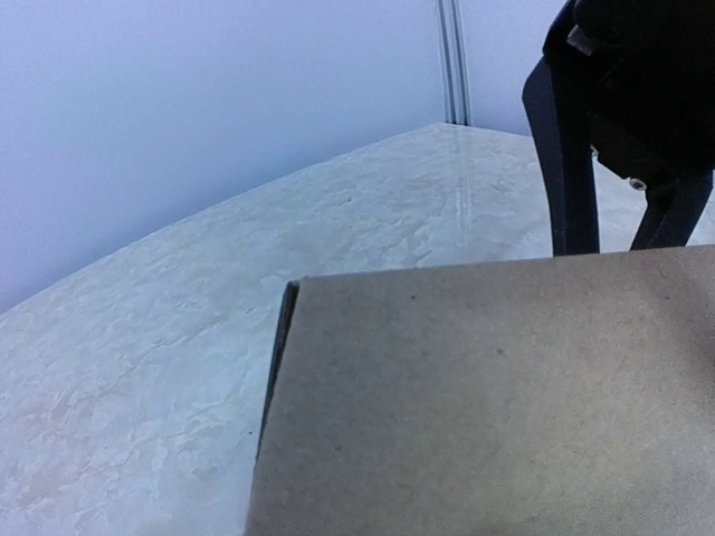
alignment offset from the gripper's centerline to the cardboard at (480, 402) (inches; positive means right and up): (+0.6, +2.0)
